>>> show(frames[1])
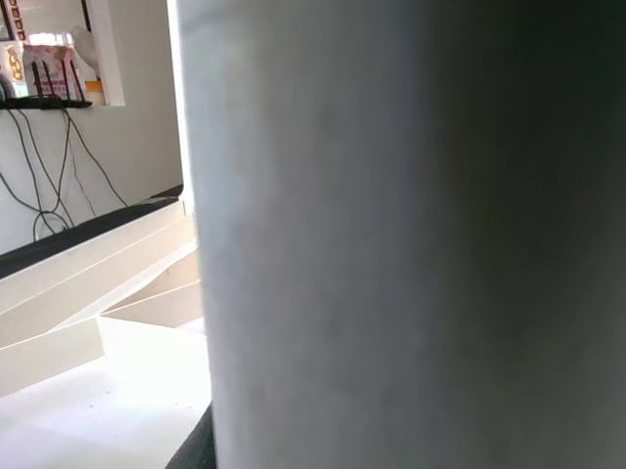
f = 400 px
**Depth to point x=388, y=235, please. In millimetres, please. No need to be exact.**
63

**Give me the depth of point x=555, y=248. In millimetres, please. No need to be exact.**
63

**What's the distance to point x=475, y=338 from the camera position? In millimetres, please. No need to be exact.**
66

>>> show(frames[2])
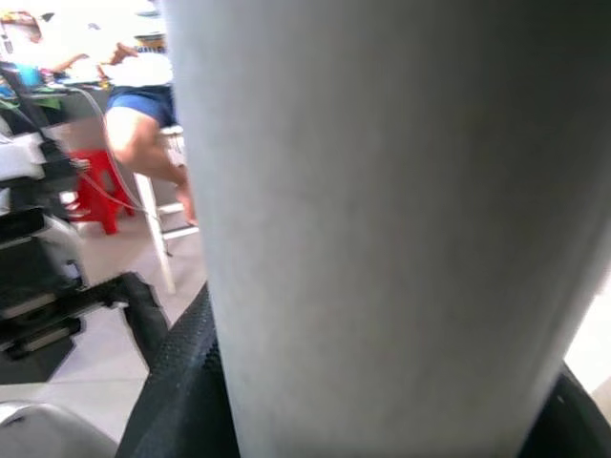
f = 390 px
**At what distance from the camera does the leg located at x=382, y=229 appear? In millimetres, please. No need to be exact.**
45

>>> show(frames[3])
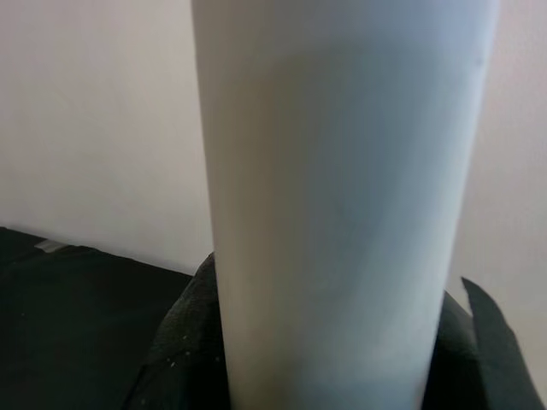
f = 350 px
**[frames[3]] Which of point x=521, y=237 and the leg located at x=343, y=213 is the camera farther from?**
point x=521, y=237

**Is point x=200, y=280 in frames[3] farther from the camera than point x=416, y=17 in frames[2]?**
yes

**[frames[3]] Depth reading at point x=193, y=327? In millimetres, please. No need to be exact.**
63

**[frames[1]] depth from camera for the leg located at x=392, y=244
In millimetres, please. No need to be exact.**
64

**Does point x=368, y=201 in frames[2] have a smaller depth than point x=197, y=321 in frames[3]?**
yes

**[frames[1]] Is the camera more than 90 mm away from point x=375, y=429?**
no

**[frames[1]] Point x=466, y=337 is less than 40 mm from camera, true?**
no

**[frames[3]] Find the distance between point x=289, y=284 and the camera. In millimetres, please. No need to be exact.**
59

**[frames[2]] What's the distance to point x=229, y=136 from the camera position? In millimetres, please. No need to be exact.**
45

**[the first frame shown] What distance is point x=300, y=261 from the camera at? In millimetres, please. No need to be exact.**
56

